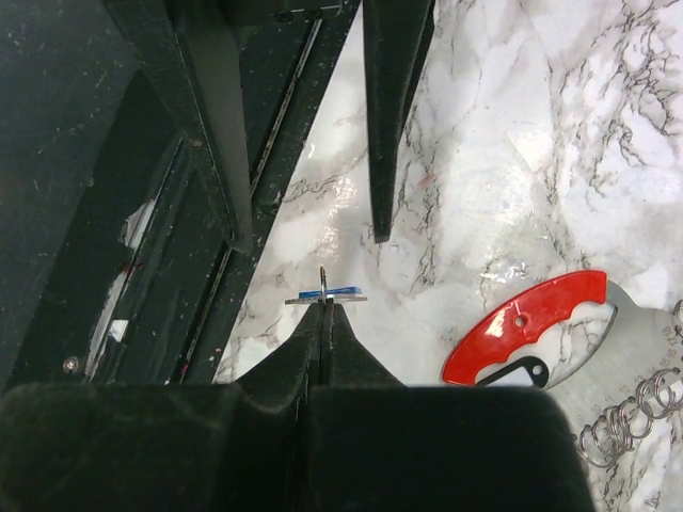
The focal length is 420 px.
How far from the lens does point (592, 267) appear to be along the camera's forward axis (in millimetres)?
259

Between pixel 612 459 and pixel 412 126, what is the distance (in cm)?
24.1

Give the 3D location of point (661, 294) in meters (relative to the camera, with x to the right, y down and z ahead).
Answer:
(0.192, 0.022, 0.251)

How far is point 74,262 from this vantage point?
0.315 m

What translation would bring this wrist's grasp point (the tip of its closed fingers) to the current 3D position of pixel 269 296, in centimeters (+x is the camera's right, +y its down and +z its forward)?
(-4.6, 0.6, 14.1)

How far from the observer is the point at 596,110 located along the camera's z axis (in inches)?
10.72

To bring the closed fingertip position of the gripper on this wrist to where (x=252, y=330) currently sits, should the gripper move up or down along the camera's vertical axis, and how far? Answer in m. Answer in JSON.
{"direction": "down", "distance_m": 0.030}

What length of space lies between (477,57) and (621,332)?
0.667 feet

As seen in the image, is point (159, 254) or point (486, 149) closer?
point (486, 149)

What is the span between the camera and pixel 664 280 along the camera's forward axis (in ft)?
0.826

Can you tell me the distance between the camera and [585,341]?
0.832ft

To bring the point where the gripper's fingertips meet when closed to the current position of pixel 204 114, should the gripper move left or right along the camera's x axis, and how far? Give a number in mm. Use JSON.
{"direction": "left", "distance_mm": 29}

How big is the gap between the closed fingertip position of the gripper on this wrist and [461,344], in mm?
141

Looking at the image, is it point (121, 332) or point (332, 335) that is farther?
point (121, 332)

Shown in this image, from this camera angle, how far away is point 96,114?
13.02 inches

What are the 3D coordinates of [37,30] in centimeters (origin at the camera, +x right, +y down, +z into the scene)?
(-26.0, -19.4, 35.2)

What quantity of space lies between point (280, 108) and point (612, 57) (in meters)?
0.230

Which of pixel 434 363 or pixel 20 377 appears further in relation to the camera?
pixel 20 377

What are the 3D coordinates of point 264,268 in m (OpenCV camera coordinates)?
(-0.056, 0.007, 0.293)

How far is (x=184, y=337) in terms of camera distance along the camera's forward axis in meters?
0.298

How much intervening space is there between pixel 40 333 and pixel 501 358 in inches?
12.96

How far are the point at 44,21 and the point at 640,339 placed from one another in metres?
0.510

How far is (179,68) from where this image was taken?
0.320ft

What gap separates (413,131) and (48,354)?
1.022 feet

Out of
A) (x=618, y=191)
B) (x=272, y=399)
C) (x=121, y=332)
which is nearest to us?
(x=272, y=399)

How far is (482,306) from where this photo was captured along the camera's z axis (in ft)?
0.874

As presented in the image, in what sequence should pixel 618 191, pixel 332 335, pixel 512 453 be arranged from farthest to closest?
1. pixel 618 191
2. pixel 332 335
3. pixel 512 453
